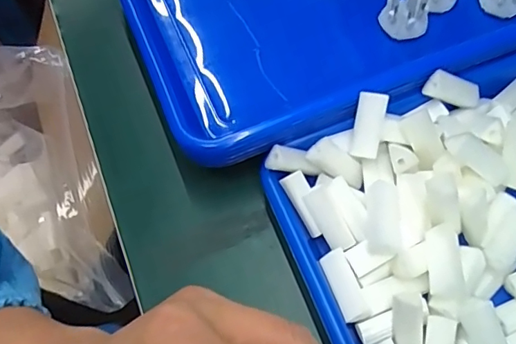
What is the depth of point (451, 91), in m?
0.37
